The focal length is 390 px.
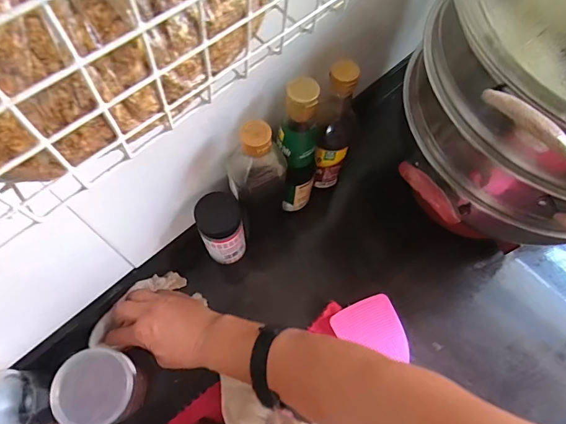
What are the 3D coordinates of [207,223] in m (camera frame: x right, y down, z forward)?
(-0.090, 0.013, 0.469)

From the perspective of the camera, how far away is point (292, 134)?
0.454 metres

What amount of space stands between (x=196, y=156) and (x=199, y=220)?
8.0cm

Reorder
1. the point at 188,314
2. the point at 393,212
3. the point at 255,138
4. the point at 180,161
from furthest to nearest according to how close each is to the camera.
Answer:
the point at 393,212 > the point at 188,314 > the point at 180,161 > the point at 255,138

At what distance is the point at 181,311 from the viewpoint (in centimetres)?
49.3

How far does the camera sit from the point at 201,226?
470 millimetres

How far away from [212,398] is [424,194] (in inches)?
14.21

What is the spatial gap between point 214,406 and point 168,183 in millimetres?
286

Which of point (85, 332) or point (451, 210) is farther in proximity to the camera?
point (85, 332)

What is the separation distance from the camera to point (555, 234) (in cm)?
39.7

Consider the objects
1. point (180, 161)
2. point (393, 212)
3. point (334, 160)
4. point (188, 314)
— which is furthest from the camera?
point (393, 212)

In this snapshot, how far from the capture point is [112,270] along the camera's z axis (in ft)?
1.599

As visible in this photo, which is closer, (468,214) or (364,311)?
(468,214)

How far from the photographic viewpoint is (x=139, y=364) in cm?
51.6

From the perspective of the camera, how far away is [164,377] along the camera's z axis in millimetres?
515

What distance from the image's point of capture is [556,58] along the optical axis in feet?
1.127

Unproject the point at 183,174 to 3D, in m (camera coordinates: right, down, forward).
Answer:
(-0.111, -0.042, 0.437)

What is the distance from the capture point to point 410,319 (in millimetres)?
565

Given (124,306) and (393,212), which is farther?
(393,212)

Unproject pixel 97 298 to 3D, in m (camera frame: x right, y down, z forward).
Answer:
(-0.231, 0.108, 0.488)

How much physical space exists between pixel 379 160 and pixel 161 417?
53.6cm

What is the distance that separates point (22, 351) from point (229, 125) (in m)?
0.344

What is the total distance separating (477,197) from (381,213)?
31.0 centimetres
